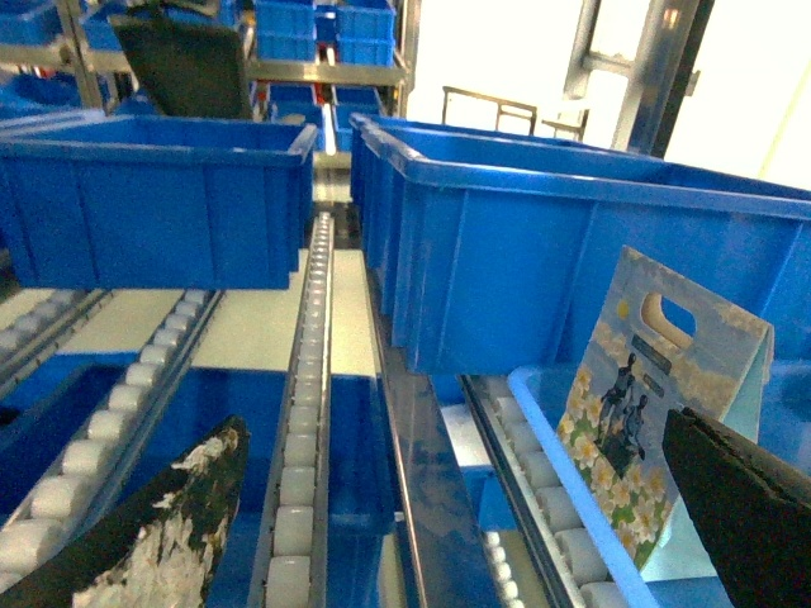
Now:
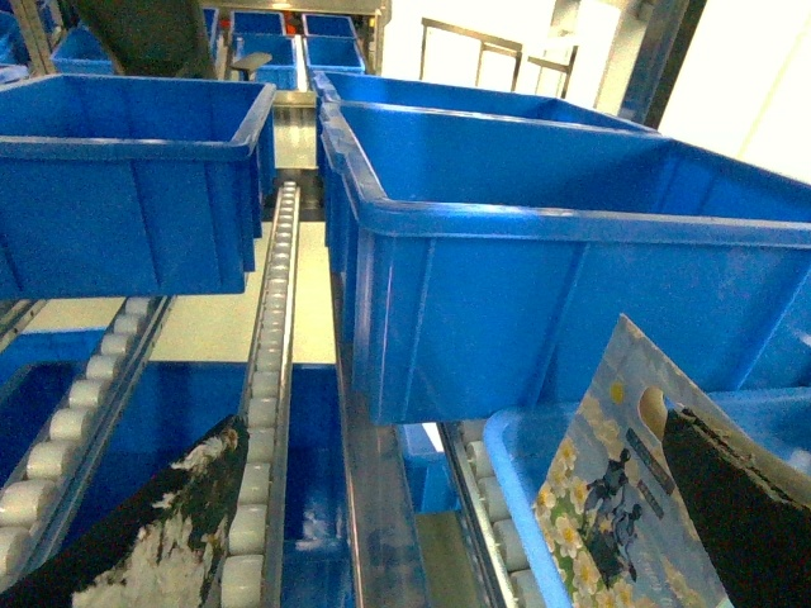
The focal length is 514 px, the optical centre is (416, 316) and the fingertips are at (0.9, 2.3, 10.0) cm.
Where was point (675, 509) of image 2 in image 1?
[673, 383]
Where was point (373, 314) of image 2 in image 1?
[413, 266]
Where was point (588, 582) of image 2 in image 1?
[604, 480]
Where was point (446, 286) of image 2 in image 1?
[477, 235]
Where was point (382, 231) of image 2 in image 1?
[425, 181]
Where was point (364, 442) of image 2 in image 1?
[401, 385]
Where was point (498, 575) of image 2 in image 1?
[525, 493]
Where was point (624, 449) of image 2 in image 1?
[630, 354]
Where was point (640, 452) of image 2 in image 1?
[644, 350]
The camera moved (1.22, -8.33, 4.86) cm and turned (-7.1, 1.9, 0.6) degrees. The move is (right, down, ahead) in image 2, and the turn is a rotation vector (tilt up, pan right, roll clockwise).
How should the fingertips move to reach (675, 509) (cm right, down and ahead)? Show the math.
Match in image 1: (673, 383)
Lens distortion: small
Without the rotation = (673, 383) rotated by (7.1, -1.9, -0.6) degrees = (650, 316)
Parallax in y = 316 - 509 = -193 px
Pixels from centre = 316 - 316 = 0 px
Depth = (focal length × move down - pixels from centre × move ahead) / parallax = (514 × (-8.33) - 0 × 4.86) / (-193) = (-4281.62 - 0) / (-193) = -4281.62 / (-193) = 22.2 cm
Right of the camera = (x - centre x) × depth / focal length = (675 - 416) × 22.2 / 514 = 11.2 cm
Down from the camera = (y - centre y) × depth / focal length = (509 - 316) × 22.2 / 514 = 8.3 cm
From the fingertips = (right, down, depth) - fingertips = (11.2, 8.3, 22.2) - (0.9, 2.3, 10.0) = (10.3, 6.0, 12.2) cm
Between the fingers? no
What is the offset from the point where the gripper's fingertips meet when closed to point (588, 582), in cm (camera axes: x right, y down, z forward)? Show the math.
Match in image 1: (604, 480)
Lens distortion: small
Without the rotation = (604, 480) rotated by (7.1, -1.9, -0.6) degrees = (581, 409)
Parallax in y = 409 - 582 = -173 px
Pixels from centre = 409 - 316 = 93 px
Depth = (focal length × move down - pixels from centre × move ahead) / parallax = (514 × (-8.33) - 93 × 4.86) / (-173) = (-4281.62 - 451.98) / (-173) = -4733.6 / (-173) = 27.4 cm
Right of the camera = (x - centre x) × depth / focal length = (588 - 416) × 27.4 / 514 = 9.2 cm
Down from the camera = (y - centre y) × depth / focal length = (582 - 316) × 27.4 / 514 = 14.2 cm
From the fingertips = (right, down, depth) - fingertips = (9.2, 14.2, 27.4) - (0.9, 2.3, 10.0) = (8.3, 11.9, 17.4) cm
Between the fingers? no
